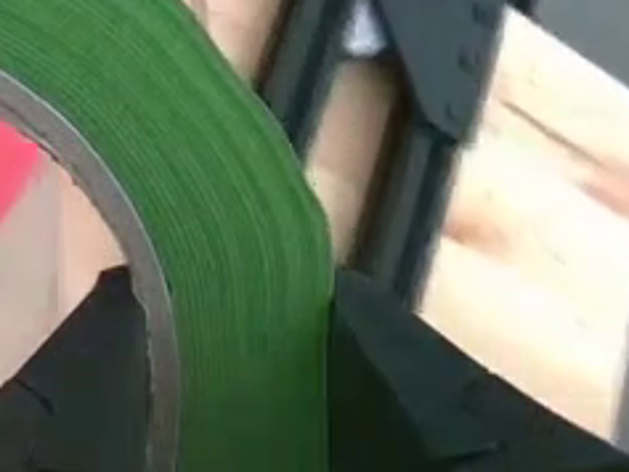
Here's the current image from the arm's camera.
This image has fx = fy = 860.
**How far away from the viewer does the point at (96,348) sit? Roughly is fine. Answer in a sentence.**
It's 77 mm away.

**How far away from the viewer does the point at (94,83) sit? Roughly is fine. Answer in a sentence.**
It's 90 mm away.

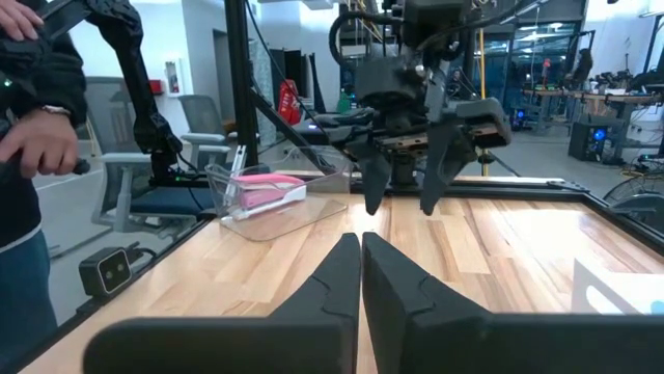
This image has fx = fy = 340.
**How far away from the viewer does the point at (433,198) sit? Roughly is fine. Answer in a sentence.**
It's 302 mm away.

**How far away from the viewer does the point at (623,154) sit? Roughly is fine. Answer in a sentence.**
It's 4153 mm away.

